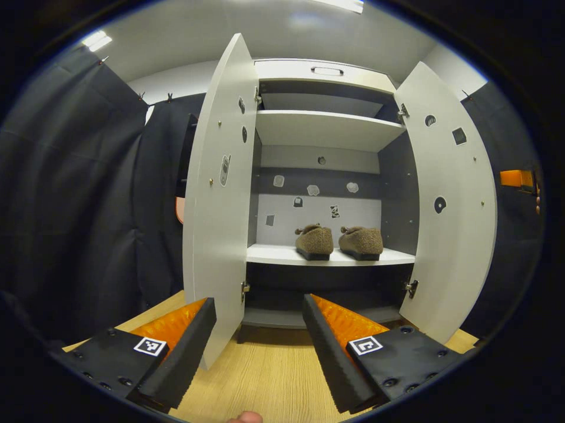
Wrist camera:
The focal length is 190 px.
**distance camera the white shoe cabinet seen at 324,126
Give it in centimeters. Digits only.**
55.8

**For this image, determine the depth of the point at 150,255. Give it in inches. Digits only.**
33.0

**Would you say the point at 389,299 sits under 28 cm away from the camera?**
No.

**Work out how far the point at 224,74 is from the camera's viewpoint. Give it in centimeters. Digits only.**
21.7

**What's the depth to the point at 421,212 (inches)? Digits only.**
16.8

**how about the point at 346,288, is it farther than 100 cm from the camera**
No.

